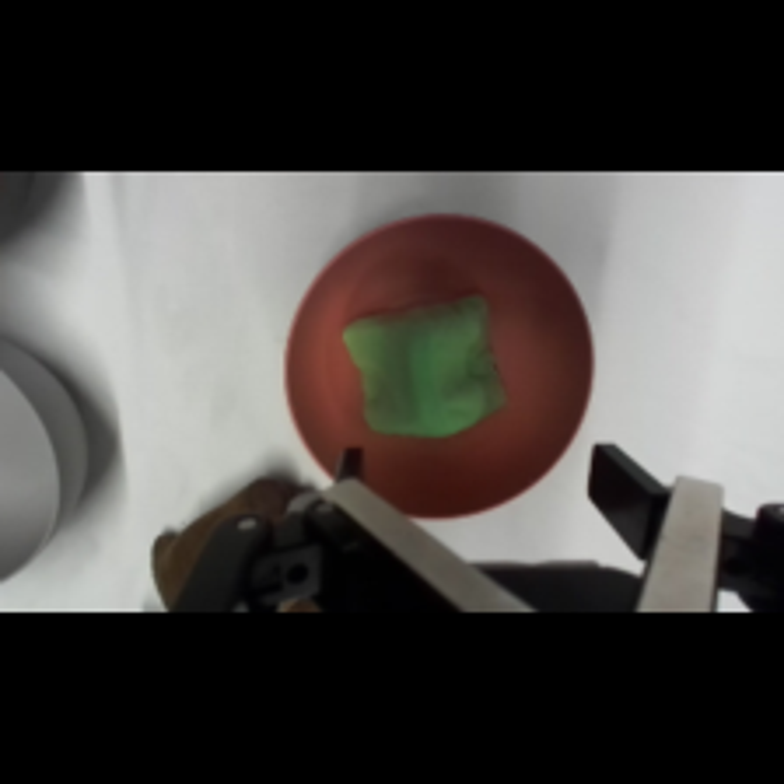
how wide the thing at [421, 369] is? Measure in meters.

0.081 m

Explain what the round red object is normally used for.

It is normally used for holding or serving food.

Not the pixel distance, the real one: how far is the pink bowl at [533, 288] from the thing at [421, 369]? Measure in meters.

0.079 m

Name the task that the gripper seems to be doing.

picking up or placing a green item

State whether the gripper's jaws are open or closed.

open

